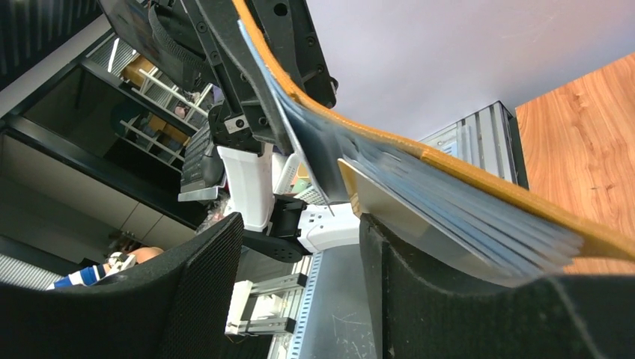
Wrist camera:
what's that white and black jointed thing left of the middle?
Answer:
part of a robot arm
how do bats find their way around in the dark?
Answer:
many of them make high-pitched calls and listen for the echoes.
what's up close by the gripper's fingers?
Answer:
there's an orange-edged item with a bunch of thin, pale bluish layers right by the fingers.
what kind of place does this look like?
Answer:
an indoor workspace or lab
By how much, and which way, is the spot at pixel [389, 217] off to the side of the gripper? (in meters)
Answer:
right by 0.033 m
